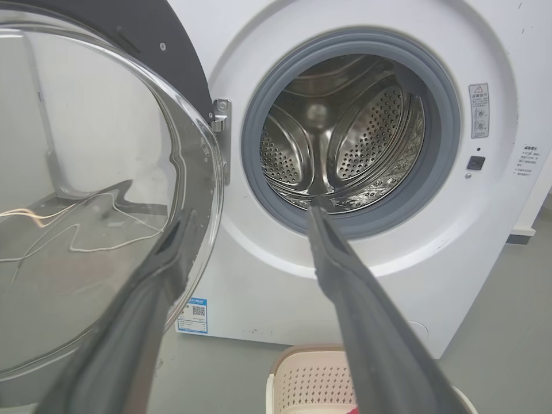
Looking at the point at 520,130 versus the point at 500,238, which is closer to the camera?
the point at 520,130

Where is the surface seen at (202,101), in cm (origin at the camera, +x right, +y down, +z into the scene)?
(-9.6, -13.7, 35.7)

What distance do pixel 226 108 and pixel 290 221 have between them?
23.3 cm

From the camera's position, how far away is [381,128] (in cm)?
82.2

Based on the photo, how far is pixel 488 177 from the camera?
1.574 feet

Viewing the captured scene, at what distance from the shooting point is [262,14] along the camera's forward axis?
0.375 m

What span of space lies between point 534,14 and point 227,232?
0.547 m

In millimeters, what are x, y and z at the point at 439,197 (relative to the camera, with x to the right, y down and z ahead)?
(280, -17, 506)

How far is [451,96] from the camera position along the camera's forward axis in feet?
1.397

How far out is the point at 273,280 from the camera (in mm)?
576

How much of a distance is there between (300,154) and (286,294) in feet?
1.430

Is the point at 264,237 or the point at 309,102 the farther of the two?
the point at 309,102

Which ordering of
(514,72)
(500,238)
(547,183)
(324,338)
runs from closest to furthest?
(514,72) < (500,238) < (324,338) < (547,183)

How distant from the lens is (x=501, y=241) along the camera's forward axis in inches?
20.47

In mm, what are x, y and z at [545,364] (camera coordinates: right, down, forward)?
(671, 392, 719)

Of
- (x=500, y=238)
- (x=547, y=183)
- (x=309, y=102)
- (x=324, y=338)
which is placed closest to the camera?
(x=500, y=238)

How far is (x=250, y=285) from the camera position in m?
0.584

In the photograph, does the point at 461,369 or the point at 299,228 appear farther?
the point at 461,369

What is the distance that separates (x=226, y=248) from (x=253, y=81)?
0.303 metres

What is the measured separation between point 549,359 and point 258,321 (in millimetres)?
752

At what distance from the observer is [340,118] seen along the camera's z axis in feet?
2.692

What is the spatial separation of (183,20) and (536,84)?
49.7 centimetres

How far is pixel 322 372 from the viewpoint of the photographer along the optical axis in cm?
55.8
